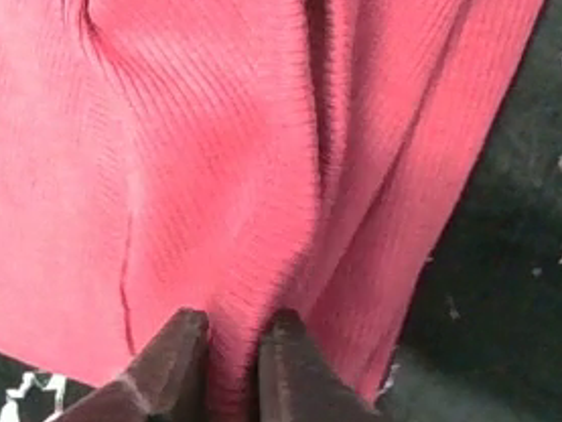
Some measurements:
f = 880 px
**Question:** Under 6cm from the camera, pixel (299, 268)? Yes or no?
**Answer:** No.

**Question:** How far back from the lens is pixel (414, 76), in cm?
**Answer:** 14.7cm.

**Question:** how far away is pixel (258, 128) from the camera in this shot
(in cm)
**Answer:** 14.4cm.

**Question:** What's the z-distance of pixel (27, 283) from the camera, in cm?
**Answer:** 20.1cm.

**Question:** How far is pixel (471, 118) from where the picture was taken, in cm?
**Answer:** 15.8cm.

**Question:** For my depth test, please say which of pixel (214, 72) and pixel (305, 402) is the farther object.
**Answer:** Pixel (214, 72).

